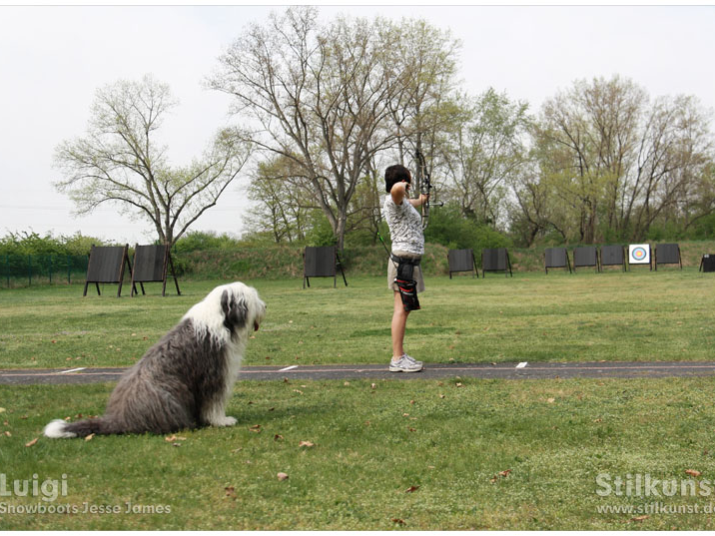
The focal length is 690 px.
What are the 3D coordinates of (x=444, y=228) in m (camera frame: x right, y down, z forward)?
(6.45, -2.95, 50.62)

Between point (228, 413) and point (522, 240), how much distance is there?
63.9 meters

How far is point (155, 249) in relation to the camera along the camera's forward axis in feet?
84.4

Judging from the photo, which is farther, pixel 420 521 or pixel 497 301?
pixel 497 301

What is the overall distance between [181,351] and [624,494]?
10.4 feet

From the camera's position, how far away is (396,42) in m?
45.7

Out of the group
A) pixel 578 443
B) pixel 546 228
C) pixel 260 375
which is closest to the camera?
pixel 578 443

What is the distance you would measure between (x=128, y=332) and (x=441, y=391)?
8159 millimetres

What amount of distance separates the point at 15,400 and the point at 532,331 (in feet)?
26.6

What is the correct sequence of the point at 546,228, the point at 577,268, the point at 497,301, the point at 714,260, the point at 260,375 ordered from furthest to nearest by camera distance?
the point at 546,228 → the point at 577,268 → the point at 714,260 → the point at 497,301 → the point at 260,375

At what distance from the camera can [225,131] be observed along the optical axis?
46084mm

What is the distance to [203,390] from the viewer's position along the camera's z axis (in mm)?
5187

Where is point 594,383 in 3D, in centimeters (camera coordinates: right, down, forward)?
(231, 113, 667)

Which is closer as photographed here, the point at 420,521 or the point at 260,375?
the point at 420,521

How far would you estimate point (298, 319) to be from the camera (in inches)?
593

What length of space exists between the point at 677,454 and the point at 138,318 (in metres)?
13.4

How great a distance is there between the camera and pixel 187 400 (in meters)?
5.09

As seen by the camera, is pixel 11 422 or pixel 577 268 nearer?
pixel 11 422

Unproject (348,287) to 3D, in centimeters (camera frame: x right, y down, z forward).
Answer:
(-40, 84, 2889)

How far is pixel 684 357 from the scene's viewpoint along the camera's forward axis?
8.27m

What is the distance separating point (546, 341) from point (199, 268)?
36.0 m

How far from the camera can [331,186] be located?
4811 centimetres

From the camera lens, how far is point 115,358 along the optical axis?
9.45m
